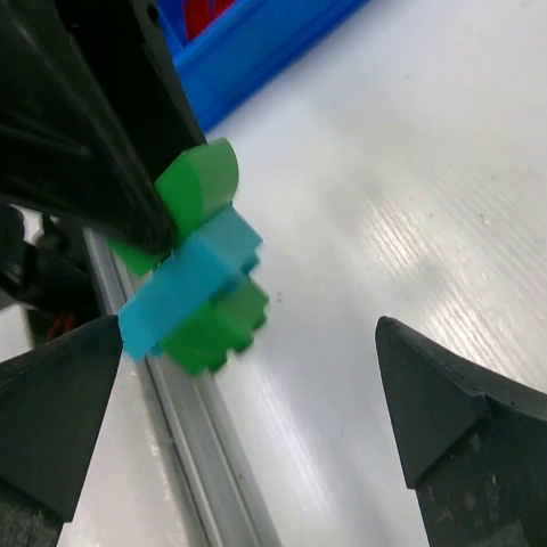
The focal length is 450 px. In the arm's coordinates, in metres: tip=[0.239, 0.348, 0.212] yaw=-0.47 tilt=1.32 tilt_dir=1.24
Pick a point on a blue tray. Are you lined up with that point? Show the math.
Blue tray: pixel (258, 37)
Spot straight below the gripper: (391, 397)
Gap right in the image ≈ -0.066 m
Gap up in the image ≈ 0.309 m
Image right, in the arm's axes = (cos(yaw), sin(yaw)) = (cos(-0.47), sin(-0.47)) = (0.892, -0.453)
Image up, in the arm's axes = (-sin(yaw), cos(yaw)) = (0.453, 0.892)
Move = gap right × image right + gap up × image up = -0.066 × (0.892, -0.453) + 0.309 × (0.453, 0.892) = (0.081, 0.306) m
New position = tip + move = (0.239, 0.348) + (0.081, 0.306) = (0.320, 0.654) m
Distance to move = √(0.081² + 0.306²) = 0.317 m
Lined up (within 0.02 m)? 0.317 ≥ 0.02, so no
